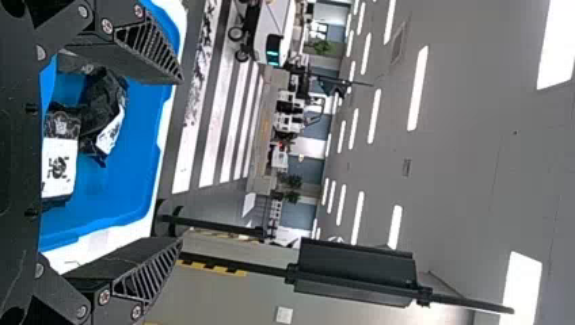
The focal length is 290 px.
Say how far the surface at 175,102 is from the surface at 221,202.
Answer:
2.49 meters
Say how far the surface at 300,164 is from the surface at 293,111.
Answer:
1.84 meters
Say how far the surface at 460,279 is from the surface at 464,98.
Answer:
1.87 meters
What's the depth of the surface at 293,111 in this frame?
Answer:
9.26 meters
